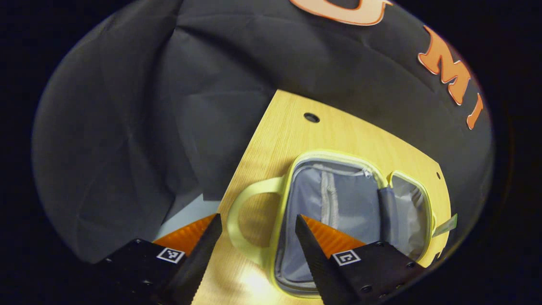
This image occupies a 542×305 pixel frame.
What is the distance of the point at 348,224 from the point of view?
20.5cm

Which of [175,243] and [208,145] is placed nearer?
[175,243]

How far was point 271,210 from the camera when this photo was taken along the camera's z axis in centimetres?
21.7

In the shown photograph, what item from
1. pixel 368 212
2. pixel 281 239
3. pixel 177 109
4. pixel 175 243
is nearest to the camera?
pixel 175 243

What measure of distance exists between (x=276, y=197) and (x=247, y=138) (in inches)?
16.99

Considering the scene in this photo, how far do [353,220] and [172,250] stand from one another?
256 millimetres

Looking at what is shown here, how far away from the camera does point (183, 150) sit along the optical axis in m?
0.629

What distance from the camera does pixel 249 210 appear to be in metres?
0.211

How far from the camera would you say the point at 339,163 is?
269 millimetres

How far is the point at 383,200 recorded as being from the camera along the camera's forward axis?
233 mm

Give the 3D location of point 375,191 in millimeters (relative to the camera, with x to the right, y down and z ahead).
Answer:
(218, 90, 257)

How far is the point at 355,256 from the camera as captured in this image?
6.2 cm

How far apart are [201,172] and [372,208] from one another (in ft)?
2.570

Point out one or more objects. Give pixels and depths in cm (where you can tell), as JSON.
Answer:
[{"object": "flat-open suitcase", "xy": [339, 218]}, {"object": "handle", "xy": [242, 218], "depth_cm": 20.1}, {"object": "darker grey strap", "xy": [385, 213]}]

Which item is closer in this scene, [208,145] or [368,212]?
[368,212]

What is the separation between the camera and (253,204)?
8.59 inches

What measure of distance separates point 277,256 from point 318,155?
191mm

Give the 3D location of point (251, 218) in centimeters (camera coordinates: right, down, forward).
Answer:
(-2.7, 10.9, 20.5)
